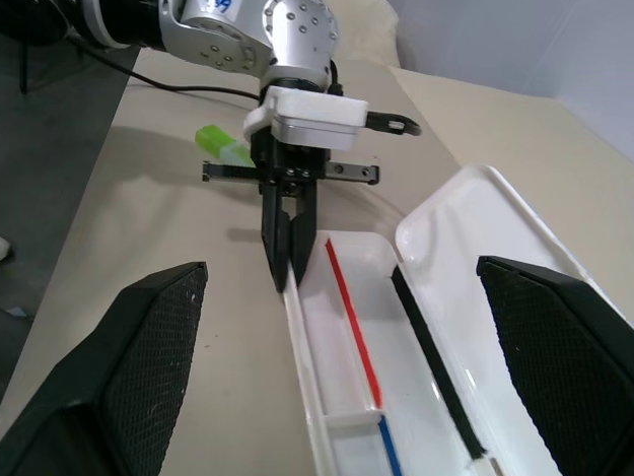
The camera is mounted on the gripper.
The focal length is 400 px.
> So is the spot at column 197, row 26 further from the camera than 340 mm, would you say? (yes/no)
no
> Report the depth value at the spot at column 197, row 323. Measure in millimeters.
98 mm
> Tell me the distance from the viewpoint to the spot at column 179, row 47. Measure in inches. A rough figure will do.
11 in
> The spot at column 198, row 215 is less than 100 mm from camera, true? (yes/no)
no
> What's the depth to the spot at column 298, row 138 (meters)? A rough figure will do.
0.21 m
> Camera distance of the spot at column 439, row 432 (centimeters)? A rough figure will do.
22 cm
